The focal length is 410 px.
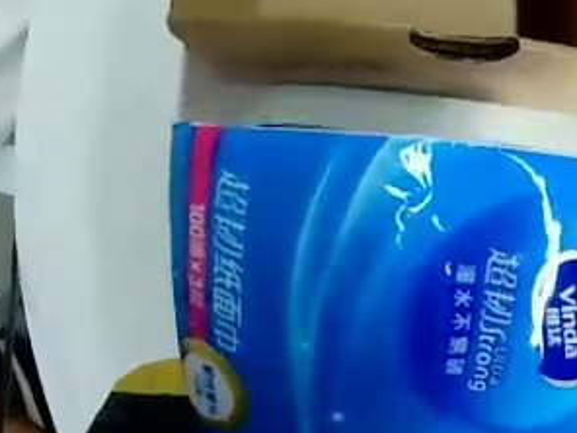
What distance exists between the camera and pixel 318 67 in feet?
0.45

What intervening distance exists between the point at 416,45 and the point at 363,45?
14 mm

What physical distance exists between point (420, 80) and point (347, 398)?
0.376ft

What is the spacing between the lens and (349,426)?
0.205ft

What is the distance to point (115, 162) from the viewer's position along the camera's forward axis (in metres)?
0.20

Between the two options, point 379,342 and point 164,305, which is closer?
point 379,342

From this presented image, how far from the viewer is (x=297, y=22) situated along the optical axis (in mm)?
87

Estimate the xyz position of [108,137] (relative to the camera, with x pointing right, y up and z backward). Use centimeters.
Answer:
(-9.6, 3.8, -19.8)

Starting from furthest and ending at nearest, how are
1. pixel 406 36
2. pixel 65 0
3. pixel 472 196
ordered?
pixel 65 0, pixel 406 36, pixel 472 196

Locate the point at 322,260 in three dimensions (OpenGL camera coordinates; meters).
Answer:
(0.005, -0.006, -0.060)

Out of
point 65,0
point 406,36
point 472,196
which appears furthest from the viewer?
point 65,0

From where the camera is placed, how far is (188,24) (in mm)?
93

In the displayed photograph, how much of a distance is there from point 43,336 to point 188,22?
22.7cm

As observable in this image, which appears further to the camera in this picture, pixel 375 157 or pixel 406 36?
pixel 406 36

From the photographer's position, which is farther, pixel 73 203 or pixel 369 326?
pixel 73 203

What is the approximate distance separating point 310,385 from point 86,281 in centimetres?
19.0

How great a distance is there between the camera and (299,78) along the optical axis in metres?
0.17

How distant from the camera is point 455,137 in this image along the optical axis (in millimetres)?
172

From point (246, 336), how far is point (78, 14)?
21.6 cm

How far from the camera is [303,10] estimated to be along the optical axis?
0.17 metres

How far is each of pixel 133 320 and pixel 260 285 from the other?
17.4 centimetres

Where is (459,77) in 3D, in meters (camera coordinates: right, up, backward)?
(0.054, 0.045, -0.118)

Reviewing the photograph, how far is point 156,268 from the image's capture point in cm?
20.3
